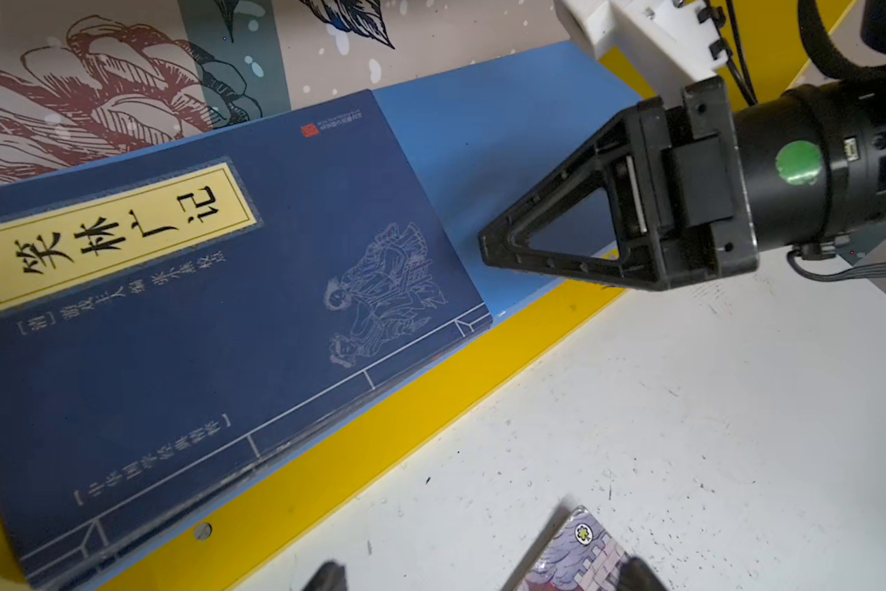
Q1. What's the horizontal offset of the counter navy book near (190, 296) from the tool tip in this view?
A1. It comes to 11.3 centimetres left.

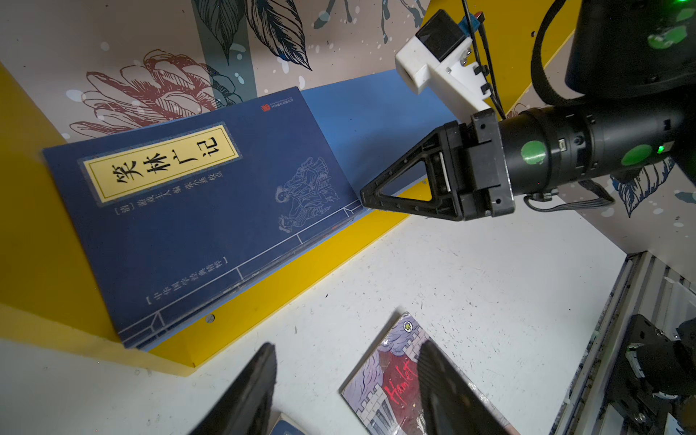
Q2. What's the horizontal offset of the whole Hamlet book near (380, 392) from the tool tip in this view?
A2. It comes to 4.4 centimetres right.

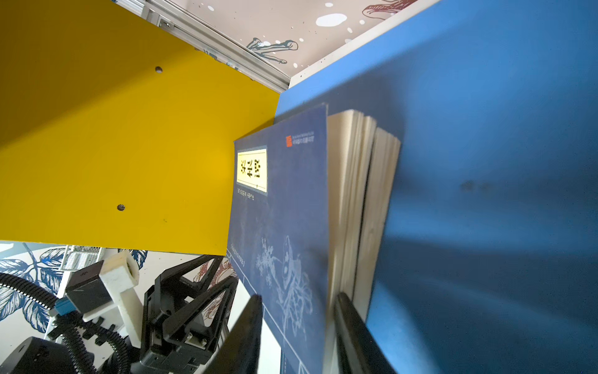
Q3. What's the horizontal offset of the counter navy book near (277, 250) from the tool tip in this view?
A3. It comes to 1.2 centimetres left.

